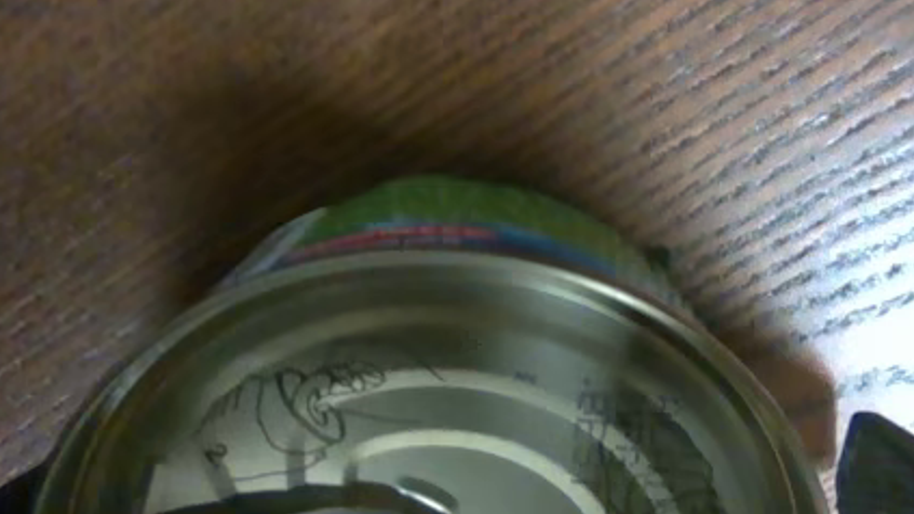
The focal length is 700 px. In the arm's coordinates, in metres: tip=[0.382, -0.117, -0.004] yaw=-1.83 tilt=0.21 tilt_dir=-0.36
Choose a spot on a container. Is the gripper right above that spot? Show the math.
Container: pixel (441, 404)
Going straight down, the gripper lands at: (504, 451)
Error right in the picture ≈ -0.007 m
Error up in the picture ≈ 0.021 m
Picture right, in the arm's axes = (cos(yaw), sin(yaw)) = (cos(-1.83), sin(-1.83)) = (-0.256, -0.967)
Picture up, in the arm's axes = (-sin(yaw), cos(yaw)) = (0.967, -0.256)
Move = error right × picture right + error up × picture up = -0.007 × (-0.256, -0.967) + 0.021 × (0.967, -0.256) = (0.022, 0.001) m
Target = tip + move = (0.382, -0.117) + (0.022, 0.001) = (0.404, -0.116) m
Length of the move = √(0.022² + 0.001²) = 0.022 m
Lined up (within 0.02 m)? 0.022 ≥ 0.02, so no
